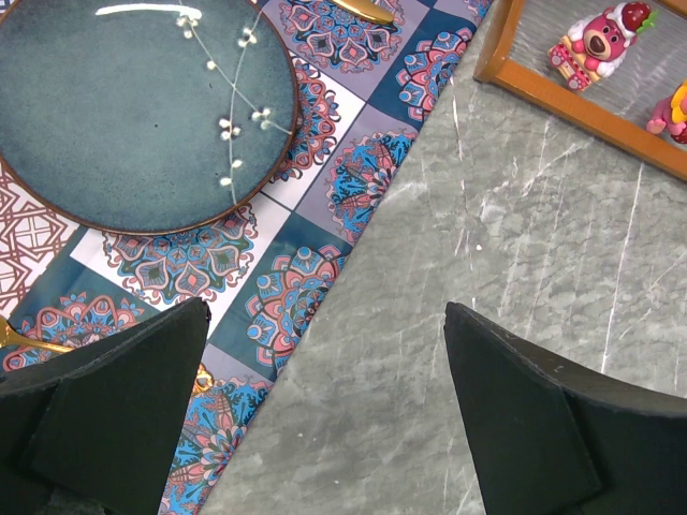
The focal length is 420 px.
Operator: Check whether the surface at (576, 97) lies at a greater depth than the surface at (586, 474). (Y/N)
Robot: Y
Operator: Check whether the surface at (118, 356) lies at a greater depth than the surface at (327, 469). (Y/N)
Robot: N
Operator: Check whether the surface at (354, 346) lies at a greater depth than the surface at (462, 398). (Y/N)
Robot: Y
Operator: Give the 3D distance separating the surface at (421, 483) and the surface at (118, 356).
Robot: Close to 298 millimetres.
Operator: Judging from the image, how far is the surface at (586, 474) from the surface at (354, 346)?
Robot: I'd say 268 millimetres.
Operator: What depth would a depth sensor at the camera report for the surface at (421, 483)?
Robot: The surface at (421, 483) sits about 323 millimetres away.
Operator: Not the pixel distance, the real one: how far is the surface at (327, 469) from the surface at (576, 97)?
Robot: I get 378 millimetres.
